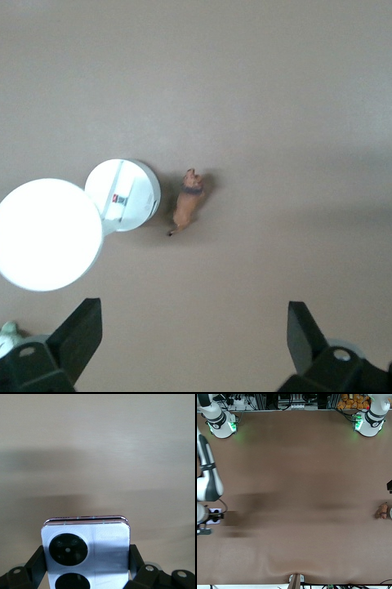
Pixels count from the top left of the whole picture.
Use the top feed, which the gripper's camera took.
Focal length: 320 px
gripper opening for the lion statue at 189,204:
3.2 cm
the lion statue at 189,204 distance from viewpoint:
47.3 cm
